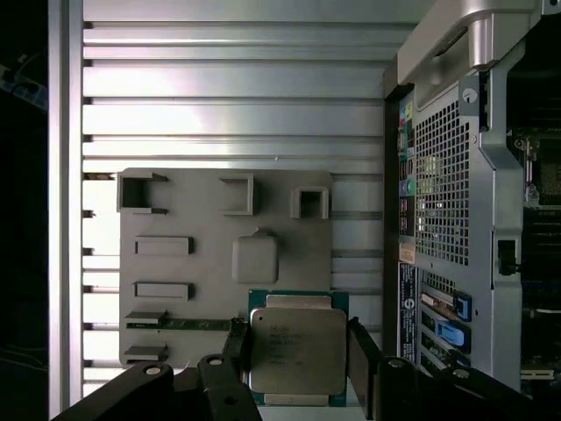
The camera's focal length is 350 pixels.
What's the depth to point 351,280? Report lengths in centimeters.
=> The camera sees point 351,280 at a depth of 36.3 centimeters.
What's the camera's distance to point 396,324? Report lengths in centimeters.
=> The range from the camera to point 396,324 is 34.6 centimeters.
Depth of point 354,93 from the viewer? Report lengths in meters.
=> The distance between the lens and point 354,93 is 0.360 meters.
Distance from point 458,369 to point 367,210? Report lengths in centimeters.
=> Taking depth into account, point 367,210 and point 458,369 are 26.5 centimeters apart.
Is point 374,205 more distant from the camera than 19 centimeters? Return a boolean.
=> True
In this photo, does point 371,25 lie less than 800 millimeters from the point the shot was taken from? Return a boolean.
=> True
